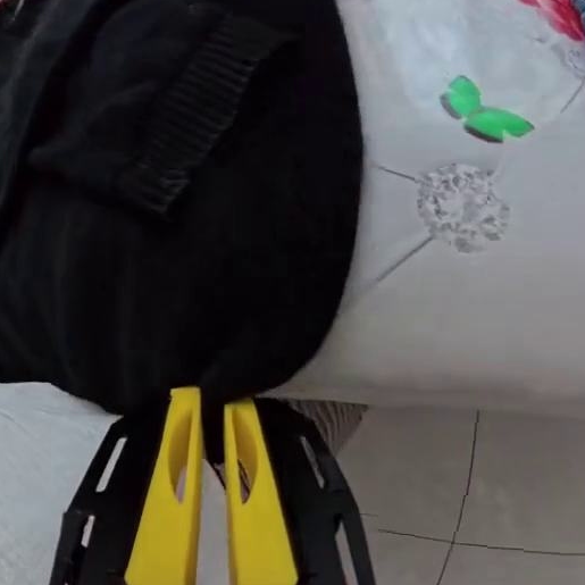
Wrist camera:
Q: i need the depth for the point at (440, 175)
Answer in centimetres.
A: 12.7 centimetres
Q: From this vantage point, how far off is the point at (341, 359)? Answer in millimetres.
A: 142 millimetres
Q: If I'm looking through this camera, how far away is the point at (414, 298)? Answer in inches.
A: 5.1 inches
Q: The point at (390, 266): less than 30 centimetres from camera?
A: yes
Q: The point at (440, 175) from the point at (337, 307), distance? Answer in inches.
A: 2.8 inches
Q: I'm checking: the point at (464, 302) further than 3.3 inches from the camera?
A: yes
